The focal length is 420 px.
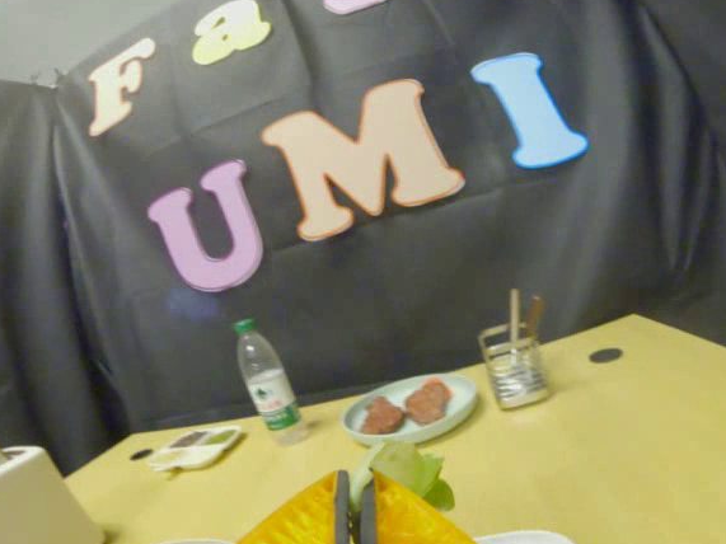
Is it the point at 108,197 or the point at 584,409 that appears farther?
the point at 108,197

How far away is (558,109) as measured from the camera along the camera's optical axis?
80.8cm

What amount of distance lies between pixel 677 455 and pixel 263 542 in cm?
39.9

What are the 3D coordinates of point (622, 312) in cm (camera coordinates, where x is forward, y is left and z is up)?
(77.8, -56.3, -8.5)

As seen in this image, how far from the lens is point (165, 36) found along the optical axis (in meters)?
1.008

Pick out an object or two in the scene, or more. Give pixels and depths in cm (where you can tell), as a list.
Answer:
- yellow table [684,502]: 20.9 cm
- small flat tray [196,448]: 65.9 cm
- leafy greens [411,468]
- plastic water bottle [268,380]
- white toaster [0,528]

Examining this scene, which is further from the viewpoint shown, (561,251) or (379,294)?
(379,294)

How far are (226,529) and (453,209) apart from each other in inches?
31.26

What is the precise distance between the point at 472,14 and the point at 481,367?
3.187ft

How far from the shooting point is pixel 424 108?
2.881 ft

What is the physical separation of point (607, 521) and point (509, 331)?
14.89 inches

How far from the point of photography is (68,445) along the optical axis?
80.6 cm

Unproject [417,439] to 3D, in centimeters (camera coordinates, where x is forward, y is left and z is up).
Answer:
(50.1, -7.2, -24.9)

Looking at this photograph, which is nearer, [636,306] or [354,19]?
[636,306]

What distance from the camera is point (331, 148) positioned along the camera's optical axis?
922 mm

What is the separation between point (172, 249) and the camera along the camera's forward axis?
3.387 feet

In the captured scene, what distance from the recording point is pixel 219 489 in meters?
0.504

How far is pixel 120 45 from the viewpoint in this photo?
1.053 m
